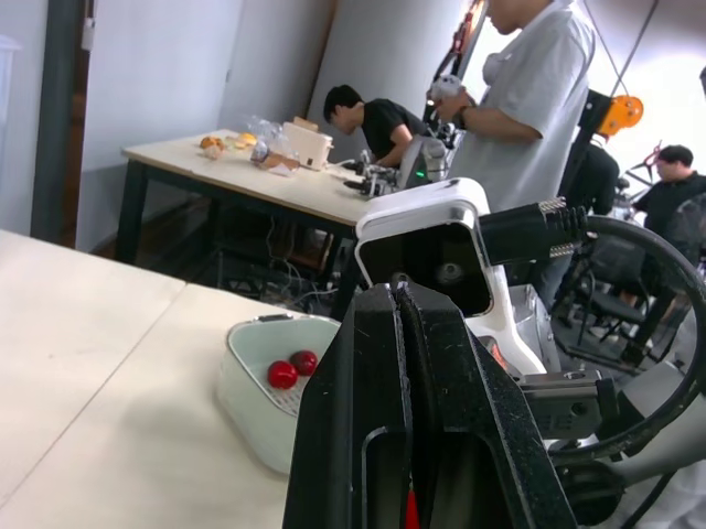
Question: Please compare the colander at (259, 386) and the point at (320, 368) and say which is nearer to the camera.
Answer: The point at (320, 368)

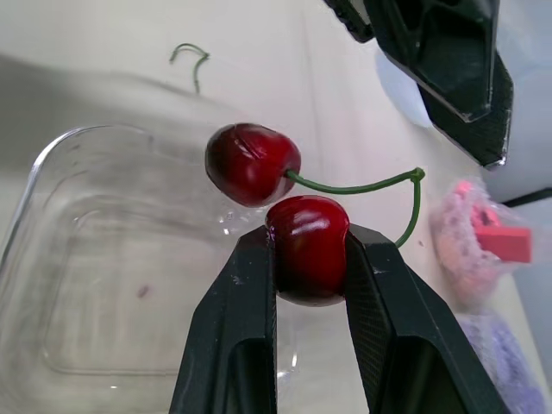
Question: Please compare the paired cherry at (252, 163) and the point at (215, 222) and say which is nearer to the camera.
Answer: The paired cherry at (252, 163)

